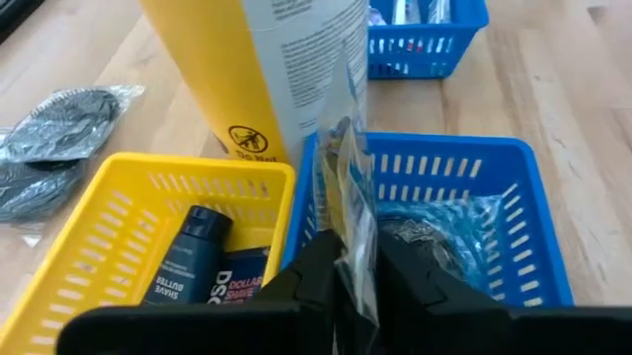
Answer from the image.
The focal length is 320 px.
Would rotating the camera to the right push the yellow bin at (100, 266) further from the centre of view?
yes
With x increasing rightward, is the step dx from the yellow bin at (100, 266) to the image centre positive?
yes
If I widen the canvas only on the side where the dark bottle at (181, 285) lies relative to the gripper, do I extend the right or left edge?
left
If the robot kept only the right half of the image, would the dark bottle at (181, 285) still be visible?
no
